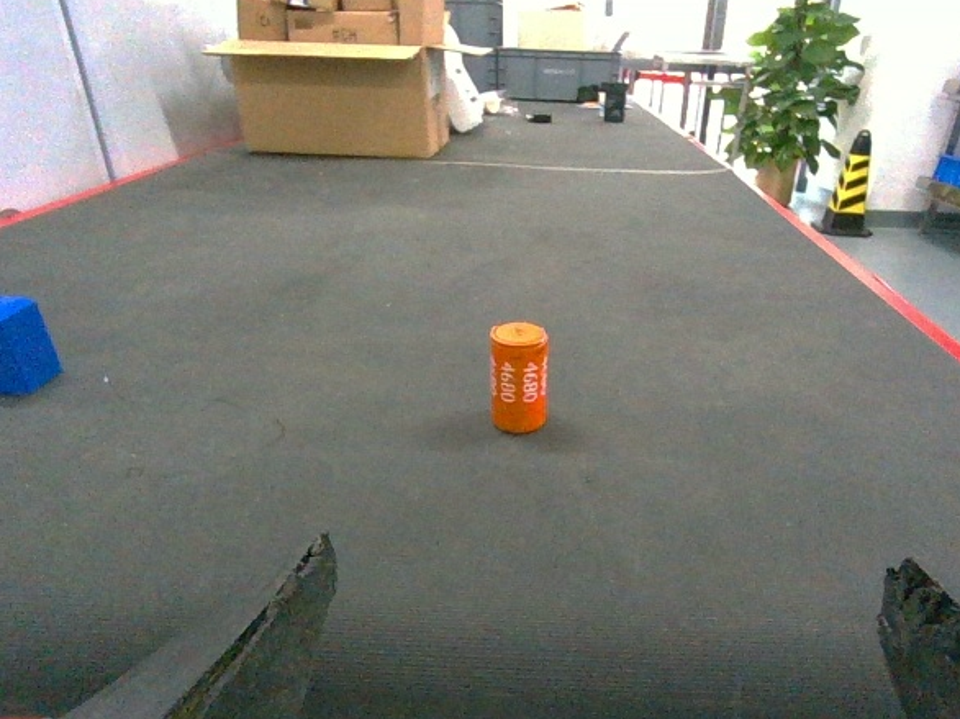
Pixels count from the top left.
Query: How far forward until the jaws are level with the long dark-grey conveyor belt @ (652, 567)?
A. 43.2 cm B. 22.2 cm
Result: B
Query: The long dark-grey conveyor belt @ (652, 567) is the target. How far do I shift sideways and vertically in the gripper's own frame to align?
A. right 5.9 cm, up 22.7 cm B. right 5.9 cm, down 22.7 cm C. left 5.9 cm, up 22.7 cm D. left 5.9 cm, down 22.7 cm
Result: B
